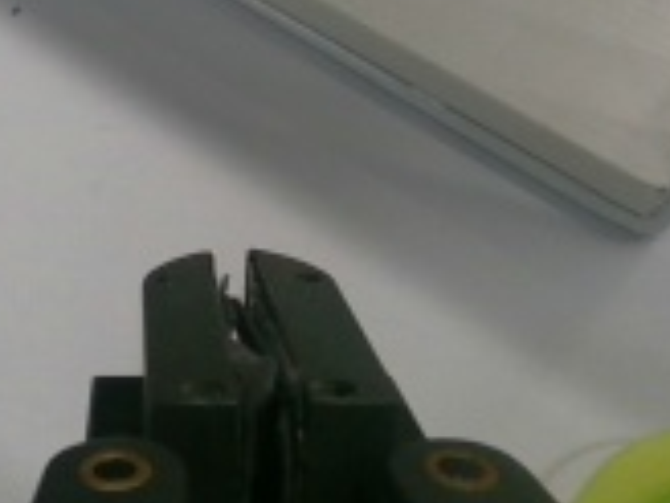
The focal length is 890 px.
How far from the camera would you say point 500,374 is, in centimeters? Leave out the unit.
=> 19.3
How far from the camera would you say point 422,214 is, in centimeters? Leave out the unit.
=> 21.2
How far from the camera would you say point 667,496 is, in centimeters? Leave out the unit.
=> 16.7
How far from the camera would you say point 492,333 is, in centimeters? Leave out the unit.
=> 19.8
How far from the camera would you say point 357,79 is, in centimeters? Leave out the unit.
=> 23.0
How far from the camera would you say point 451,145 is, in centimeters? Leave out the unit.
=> 22.4
